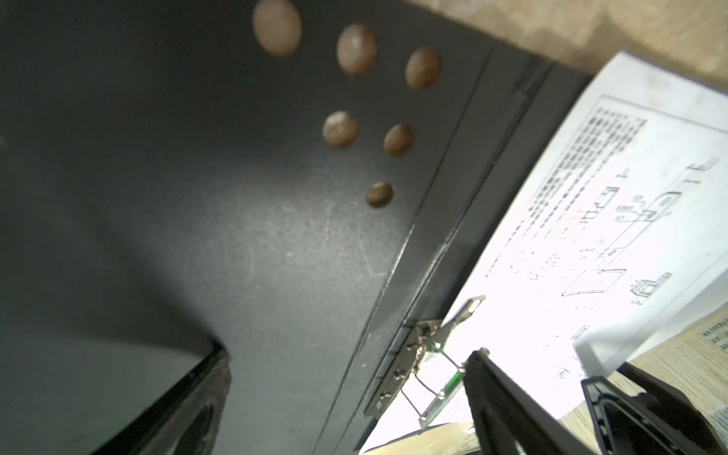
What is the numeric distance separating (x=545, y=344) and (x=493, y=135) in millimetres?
178

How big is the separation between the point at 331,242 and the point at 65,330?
0.072 meters

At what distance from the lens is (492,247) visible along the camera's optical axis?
96mm

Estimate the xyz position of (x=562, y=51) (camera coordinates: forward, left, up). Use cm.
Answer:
(6.1, -5.0, 3.8)

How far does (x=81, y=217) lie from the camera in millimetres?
52

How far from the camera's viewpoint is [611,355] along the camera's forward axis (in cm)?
22.9

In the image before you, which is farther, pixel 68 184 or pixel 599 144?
pixel 599 144

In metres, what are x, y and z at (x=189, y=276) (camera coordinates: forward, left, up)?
(0.068, 0.044, -0.013)

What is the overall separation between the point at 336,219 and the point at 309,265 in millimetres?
17

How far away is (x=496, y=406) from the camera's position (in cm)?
7.5

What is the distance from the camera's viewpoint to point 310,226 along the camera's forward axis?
69mm

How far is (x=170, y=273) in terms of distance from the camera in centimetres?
6.6

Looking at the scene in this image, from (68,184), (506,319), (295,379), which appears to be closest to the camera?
(68,184)

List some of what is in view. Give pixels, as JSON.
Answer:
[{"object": "raised metal clip bar", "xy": [447, 393]}]

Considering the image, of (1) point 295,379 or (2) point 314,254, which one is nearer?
(2) point 314,254

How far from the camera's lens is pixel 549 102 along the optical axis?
0.068 metres

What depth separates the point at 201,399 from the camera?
0.255 feet

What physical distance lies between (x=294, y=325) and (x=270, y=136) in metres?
0.064
